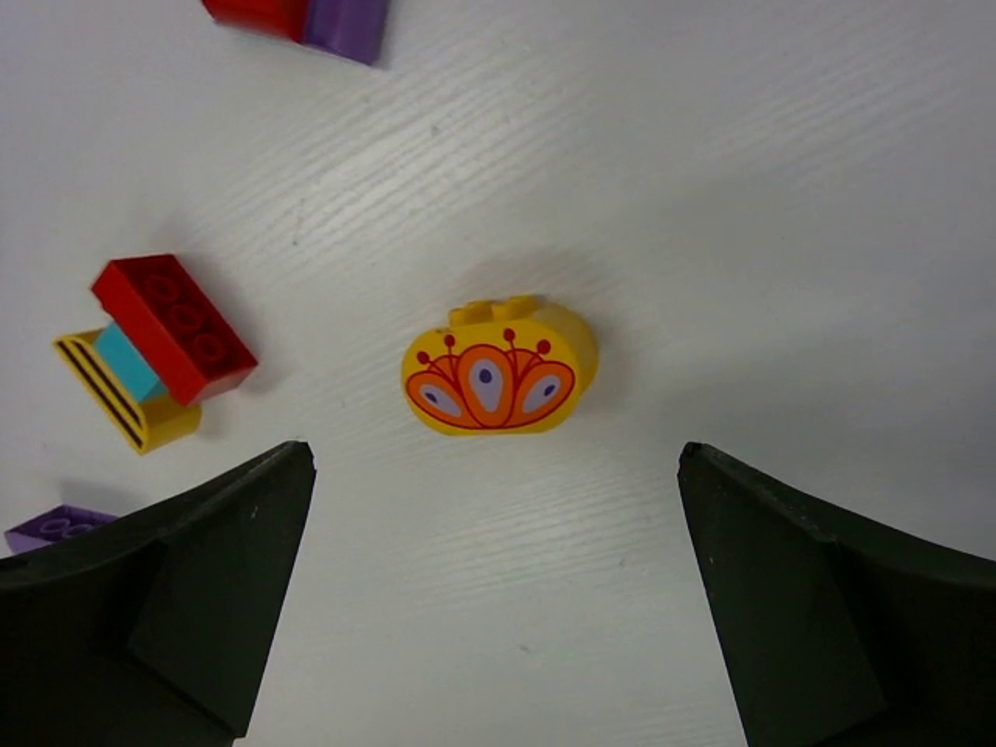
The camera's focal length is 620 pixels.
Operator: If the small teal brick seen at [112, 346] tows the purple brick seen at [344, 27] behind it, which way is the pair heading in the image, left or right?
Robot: left
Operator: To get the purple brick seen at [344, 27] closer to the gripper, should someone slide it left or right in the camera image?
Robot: right
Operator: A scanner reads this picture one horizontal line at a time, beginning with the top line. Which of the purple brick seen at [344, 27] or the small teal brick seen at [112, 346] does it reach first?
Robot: the purple brick
